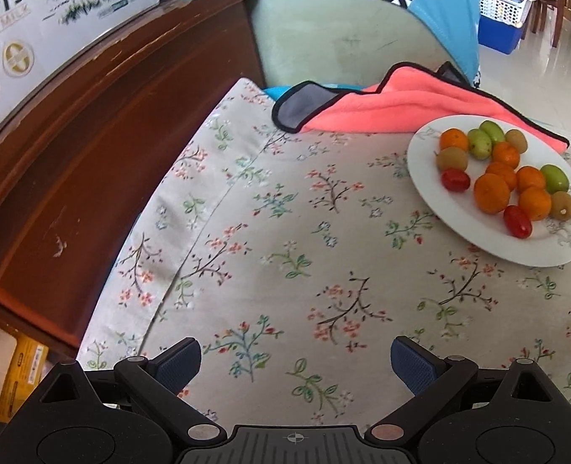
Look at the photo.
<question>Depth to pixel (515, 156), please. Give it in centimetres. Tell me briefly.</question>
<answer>From where the picture was taken, pixel (515, 156) is about 23.9cm away.</answer>
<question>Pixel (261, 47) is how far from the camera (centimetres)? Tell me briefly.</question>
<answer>Along the camera's viewing axis, pixel (261, 47) is 42.2cm out.</answer>
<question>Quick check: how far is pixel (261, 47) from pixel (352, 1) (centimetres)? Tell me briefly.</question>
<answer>distance from pixel (261, 47) to pixel (352, 1) is roughly 15.9cm</answer>
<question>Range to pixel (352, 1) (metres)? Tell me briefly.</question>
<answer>Pixel (352, 1) sits 0.319m from the camera.</answer>
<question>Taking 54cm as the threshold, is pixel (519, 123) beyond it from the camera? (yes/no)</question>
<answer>no</answer>
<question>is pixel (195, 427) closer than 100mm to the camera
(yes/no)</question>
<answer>yes</answer>
